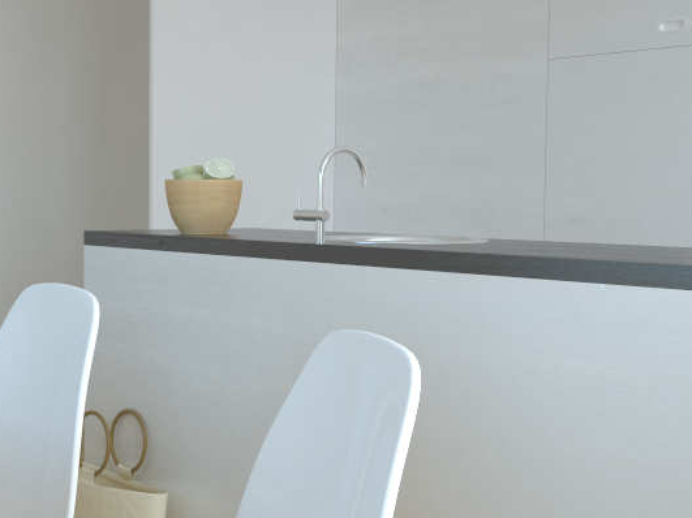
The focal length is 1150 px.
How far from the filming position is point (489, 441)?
2.16 m

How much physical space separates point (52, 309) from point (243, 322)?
2.56ft

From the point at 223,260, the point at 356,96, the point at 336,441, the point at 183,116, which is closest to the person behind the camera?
the point at 336,441

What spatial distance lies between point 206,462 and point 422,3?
248 centimetres

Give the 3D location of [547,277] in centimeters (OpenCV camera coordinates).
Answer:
(35, 3, 206)

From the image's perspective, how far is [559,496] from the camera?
80.8 inches

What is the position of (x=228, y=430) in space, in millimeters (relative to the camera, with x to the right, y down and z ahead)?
(-279, 407, 2720)

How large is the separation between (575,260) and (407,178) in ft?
8.96

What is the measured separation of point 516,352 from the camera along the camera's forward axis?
2112mm

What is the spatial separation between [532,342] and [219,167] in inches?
46.2

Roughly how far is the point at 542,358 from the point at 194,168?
129 cm

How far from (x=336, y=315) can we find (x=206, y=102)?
7.44 feet

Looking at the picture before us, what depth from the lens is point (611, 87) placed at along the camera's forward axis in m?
4.04

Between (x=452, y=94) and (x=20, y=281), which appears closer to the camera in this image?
(x=452, y=94)

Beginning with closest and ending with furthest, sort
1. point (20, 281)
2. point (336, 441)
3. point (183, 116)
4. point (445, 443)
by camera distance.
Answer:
point (336, 441) → point (445, 443) → point (183, 116) → point (20, 281)

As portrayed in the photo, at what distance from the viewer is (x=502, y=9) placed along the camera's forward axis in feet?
14.3

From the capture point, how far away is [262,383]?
262 cm

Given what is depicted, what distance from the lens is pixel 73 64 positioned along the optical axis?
5.62 meters

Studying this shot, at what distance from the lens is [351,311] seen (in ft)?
7.91

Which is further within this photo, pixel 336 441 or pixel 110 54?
pixel 110 54

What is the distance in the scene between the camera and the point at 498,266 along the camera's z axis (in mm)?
2134

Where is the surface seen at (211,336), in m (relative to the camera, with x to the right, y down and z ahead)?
(-0.32, 0.19, 2.75)

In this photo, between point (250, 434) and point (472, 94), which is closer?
point (250, 434)
